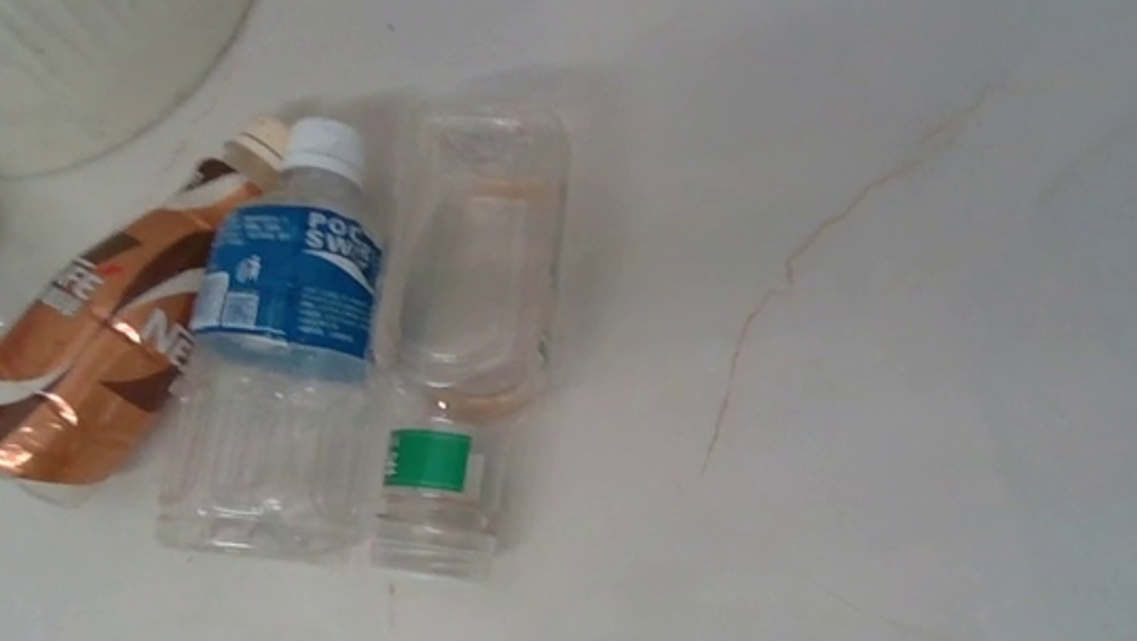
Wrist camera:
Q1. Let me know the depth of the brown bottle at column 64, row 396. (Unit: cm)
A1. 28.0 cm

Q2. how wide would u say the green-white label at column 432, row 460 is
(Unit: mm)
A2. 18 mm

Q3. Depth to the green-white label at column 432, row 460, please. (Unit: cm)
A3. 26.7 cm

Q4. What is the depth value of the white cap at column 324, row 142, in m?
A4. 0.300 m

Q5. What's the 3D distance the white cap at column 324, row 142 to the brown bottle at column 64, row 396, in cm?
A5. 12.6 cm

